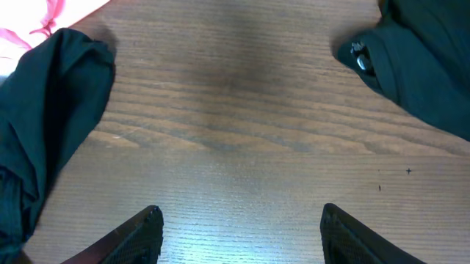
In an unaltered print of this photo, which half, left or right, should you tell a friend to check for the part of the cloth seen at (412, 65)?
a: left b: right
b
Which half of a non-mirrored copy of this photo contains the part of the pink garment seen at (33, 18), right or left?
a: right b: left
b
